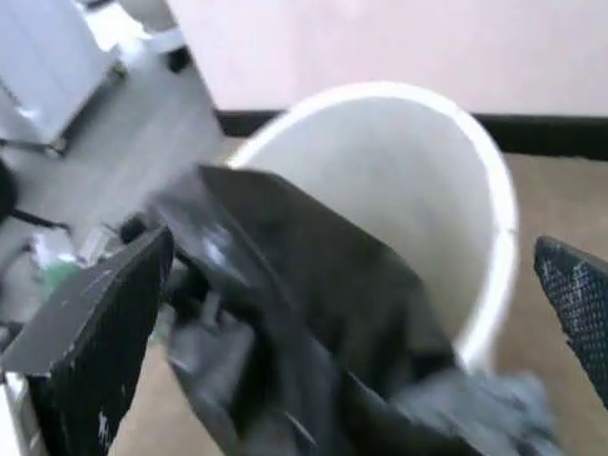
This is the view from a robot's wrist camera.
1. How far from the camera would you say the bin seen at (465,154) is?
The bin seen at (465,154) sits about 299mm away.
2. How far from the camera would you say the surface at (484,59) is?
The surface at (484,59) sits about 552mm away.
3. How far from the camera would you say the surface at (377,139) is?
The surface at (377,139) sits about 379mm away.
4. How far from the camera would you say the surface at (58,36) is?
The surface at (58,36) sits about 1135mm away.
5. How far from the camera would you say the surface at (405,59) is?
The surface at (405,59) sits about 614mm away.
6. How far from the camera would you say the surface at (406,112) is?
The surface at (406,112) sits about 345mm away.
